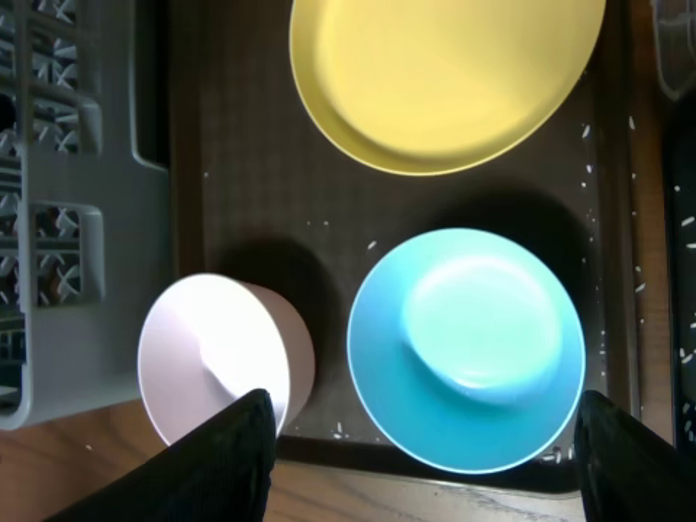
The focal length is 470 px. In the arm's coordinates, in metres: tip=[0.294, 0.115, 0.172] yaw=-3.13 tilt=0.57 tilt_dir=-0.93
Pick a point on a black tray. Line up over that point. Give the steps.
Black tray: at (293, 216)
Going straight down, the gripper lands at: (532, 329)
Gap right in the image: about -0.158 m
Gap up in the image: about 0.068 m
Image right, in the arm's axes = (cos(yaw), sin(yaw)) = (cos(-3.13), sin(-3.13)) = (-1.000, -0.012)
Image up, in the arm's axes = (-sin(yaw), cos(yaw)) = (0.012, -1.000)
Move = gap right * image right + gap up * image up = -0.158 * (-1.000, -0.012) + 0.068 * (0.012, -1.000) = (0.159, -0.066) m
New position = tip + move = (0.294, 0.115) + (0.159, -0.066) = (0.453, 0.049) m
Length of the move = sqrt(0.159^2 + (-0.066)^2) = 0.172 m
Lined up already (within 0.02 m)? 0.172 >= 0.02, so no
